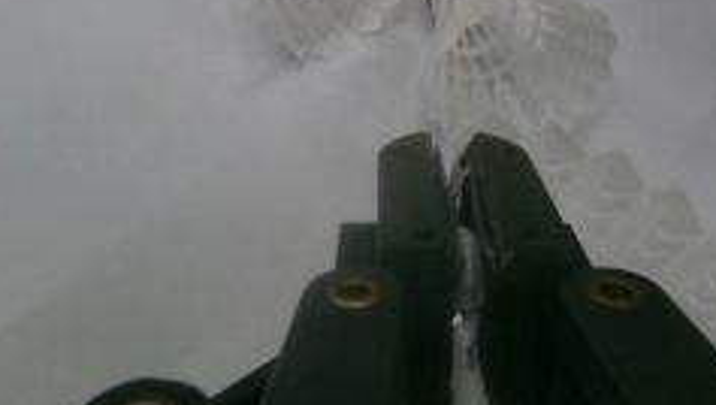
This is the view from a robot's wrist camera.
Query: For the surface at (x=324, y=95) and the surface at (x=617, y=330), whose distance to the camera is larger?
Result: The surface at (x=324, y=95).
Query: does the surface at (x=545, y=101) sit closer to the lens than the surface at (x=258, y=306) does
Answer yes or no.
Result: No.
Query: distance camera the surface at (x=134, y=31)
No need to be exact.
Result: 22 centimetres.
